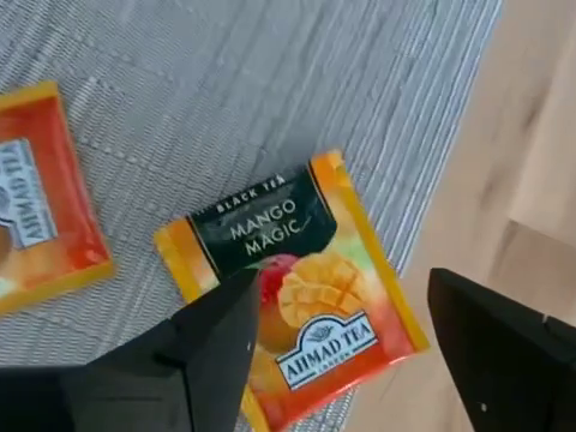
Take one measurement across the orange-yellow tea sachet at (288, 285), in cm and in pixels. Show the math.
Physical size ≈ 7.4 cm
Edge pixels: (244, 191), (339, 394)
Apparent size = √((339 − 244)² + (394 − 191)²) = 224 px
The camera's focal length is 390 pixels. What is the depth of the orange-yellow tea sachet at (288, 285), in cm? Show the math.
Depth = focal length × physical size / apparent size = 390 × 7.4 / 224 = 12.9 cm
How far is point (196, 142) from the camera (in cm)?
13.1
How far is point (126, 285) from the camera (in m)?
0.125
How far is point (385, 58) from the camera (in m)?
0.146
